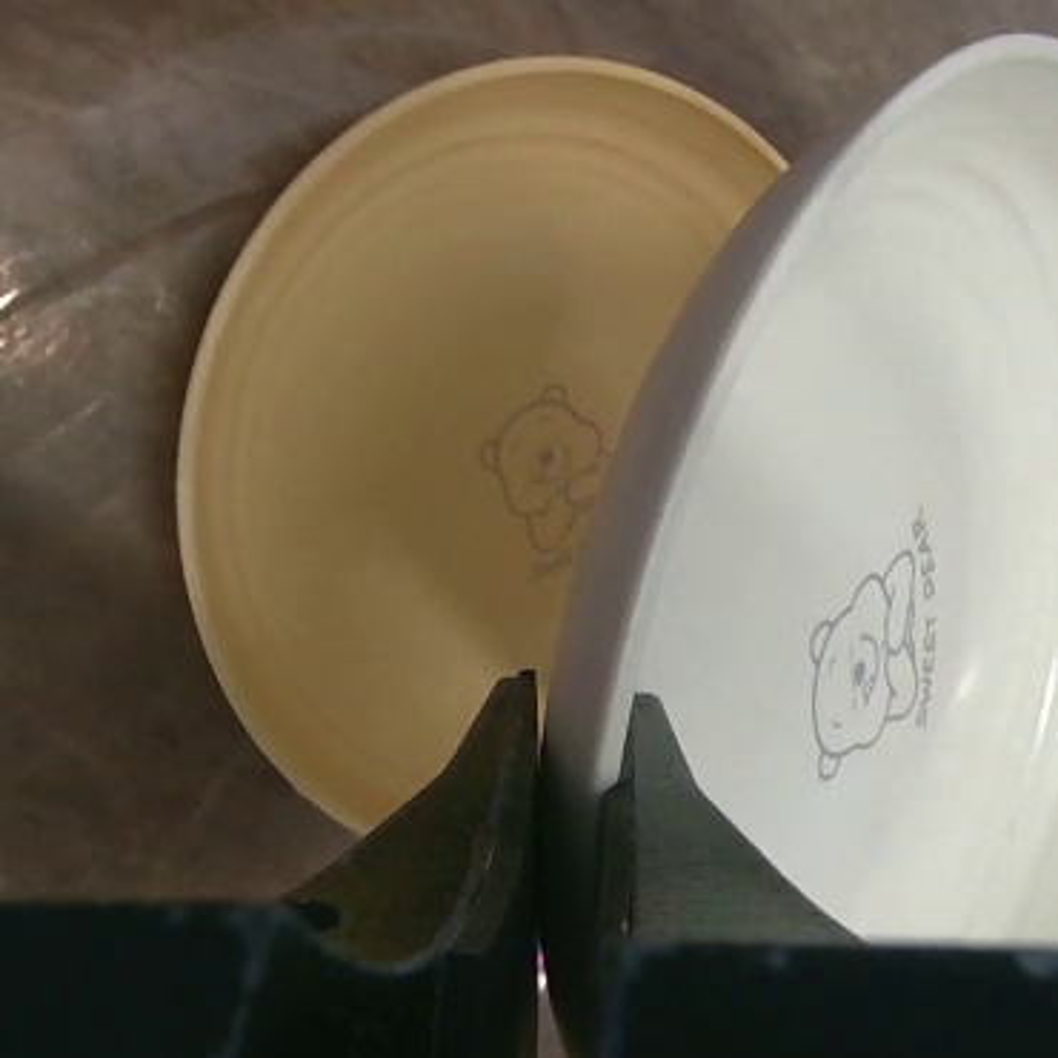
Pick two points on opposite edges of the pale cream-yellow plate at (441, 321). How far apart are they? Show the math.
Real size ≈ 16.8 cm
Opposite edges: (260, 741), (582, 58)
Apparent size = sqrt((582 - 260)^2 + (741 - 58)^2) = 755 px
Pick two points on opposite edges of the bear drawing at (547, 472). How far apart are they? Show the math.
Real size ≈ 3.2 cm
Opposite edges: (508, 505), (599, 430)
Apparent size = sqrt((599 - 508)^2 + (505 - 430)^2) = 118 px
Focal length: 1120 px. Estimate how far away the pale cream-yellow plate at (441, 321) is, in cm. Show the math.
Distance = focal length * real size / apparent size = 1120 * 16.8 / 755 = 24.9 cm
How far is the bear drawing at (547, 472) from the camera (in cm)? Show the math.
Distance = focal length * real size / apparent size = 1120 * 3.2 / 118 = 30.4 cm
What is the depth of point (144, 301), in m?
0.239
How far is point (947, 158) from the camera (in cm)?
17.3
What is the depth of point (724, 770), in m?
0.171
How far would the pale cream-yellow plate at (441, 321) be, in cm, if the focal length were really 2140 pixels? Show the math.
Distance = focal length * real size / apparent size = 2140 * 16.8 / 755 = 47.6 cm
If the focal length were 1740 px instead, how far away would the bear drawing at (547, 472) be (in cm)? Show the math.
Distance = focal length * real size / apparent size = 1740 * 3.2 / 118 = 47.2 cm
